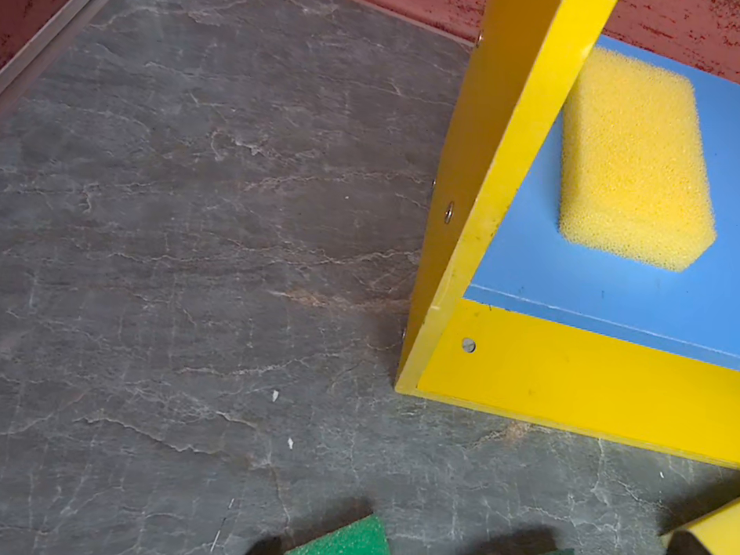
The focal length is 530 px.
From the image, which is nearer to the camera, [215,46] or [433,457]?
[433,457]

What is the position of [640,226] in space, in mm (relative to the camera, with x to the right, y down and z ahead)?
(125, -22, 225)

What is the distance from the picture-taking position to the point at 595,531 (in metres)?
0.319

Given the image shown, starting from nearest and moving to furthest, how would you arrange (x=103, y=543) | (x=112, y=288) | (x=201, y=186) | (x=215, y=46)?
(x=103, y=543)
(x=112, y=288)
(x=201, y=186)
(x=215, y=46)

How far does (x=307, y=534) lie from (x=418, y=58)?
0.386 m

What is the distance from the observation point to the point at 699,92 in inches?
12.19

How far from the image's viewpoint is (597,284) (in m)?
0.235

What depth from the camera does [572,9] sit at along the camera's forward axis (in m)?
0.117

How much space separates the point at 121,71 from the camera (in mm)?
448

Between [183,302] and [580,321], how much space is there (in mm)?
250

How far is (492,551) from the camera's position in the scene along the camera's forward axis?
0.311 m

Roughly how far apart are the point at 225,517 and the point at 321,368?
0.302 feet

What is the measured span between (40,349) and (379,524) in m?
0.215

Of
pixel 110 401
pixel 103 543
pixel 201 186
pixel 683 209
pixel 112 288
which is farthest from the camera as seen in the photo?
pixel 201 186

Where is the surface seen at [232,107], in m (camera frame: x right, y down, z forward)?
(-0.103, -0.127, 0.445)

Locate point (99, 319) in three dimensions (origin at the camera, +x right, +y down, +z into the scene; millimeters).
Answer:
(-156, 23, 357)

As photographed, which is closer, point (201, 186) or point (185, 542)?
point (185, 542)

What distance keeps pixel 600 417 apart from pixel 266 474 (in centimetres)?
21.5

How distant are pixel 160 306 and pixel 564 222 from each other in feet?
0.837

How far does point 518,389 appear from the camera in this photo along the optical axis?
346mm

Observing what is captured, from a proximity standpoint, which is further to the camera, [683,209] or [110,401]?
[110,401]

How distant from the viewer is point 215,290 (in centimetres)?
37.3

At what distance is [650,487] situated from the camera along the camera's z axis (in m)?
0.334
